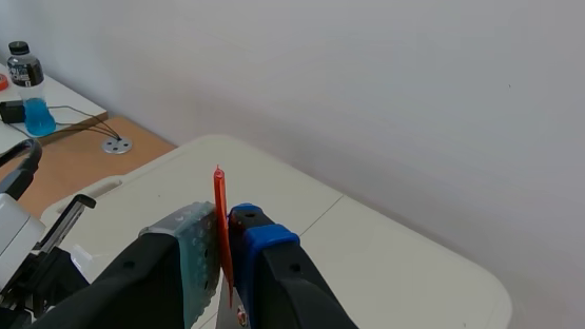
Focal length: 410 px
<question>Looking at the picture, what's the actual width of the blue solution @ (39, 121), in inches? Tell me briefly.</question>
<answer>Just about 2.5 in.</answer>
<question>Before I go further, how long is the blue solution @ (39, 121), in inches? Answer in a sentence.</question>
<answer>That's around 3.6 in.</answer>
